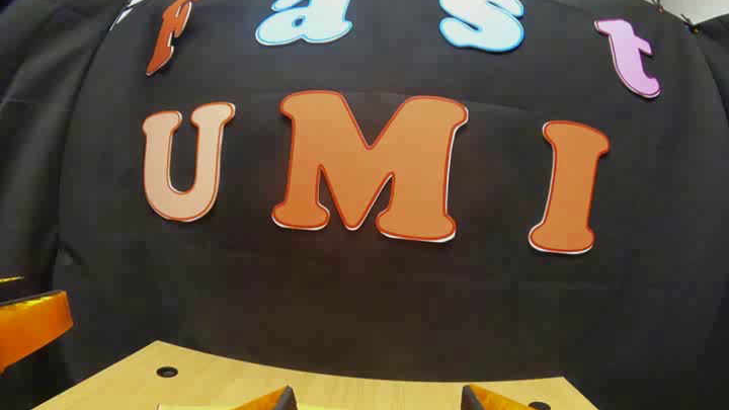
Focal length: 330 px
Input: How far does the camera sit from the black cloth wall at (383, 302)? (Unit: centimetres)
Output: It's about 61.2 centimetres away.
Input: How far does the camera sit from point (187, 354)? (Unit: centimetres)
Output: It's about 64.1 centimetres away.
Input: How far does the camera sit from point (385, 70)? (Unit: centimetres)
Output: It's about 60.0 centimetres away.
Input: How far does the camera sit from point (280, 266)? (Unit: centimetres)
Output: It's about 63.1 centimetres away.
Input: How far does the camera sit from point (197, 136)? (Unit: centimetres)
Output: It's about 64.1 centimetres away.
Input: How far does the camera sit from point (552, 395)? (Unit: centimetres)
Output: It's about 49.6 centimetres away.
